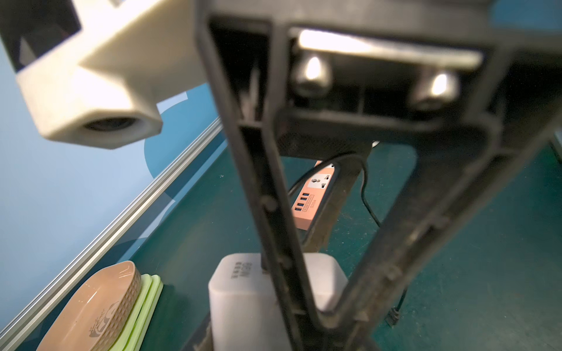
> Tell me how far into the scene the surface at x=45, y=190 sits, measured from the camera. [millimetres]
372 millimetres.
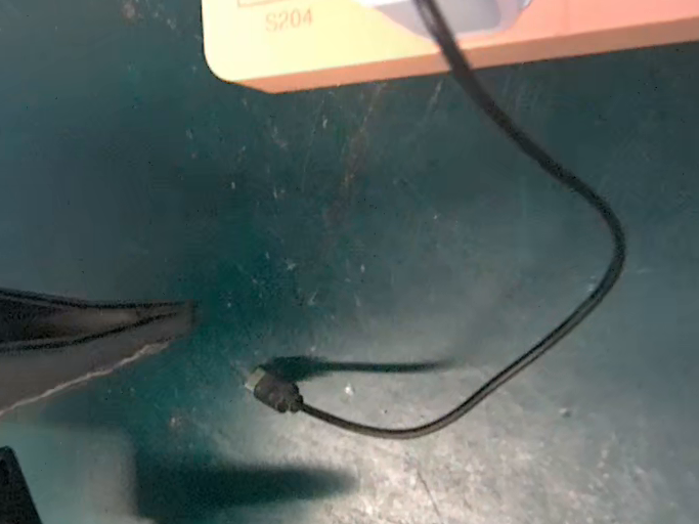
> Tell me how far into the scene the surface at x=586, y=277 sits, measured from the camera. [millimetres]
204 millimetres.
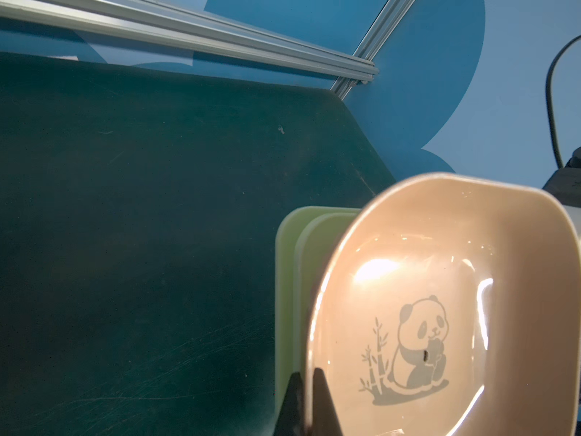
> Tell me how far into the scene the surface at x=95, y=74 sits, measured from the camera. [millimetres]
305 millimetres.
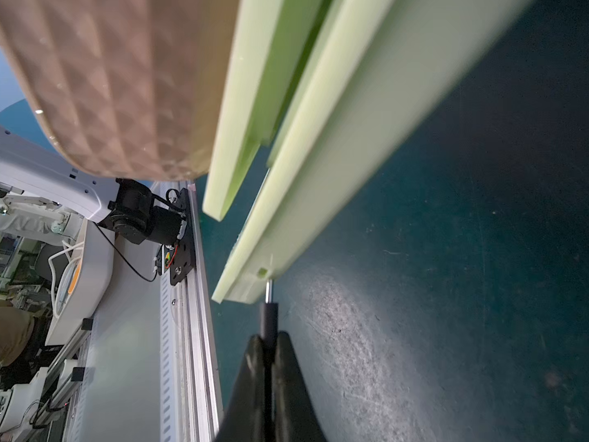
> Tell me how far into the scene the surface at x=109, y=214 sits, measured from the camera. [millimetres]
425 millimetres.
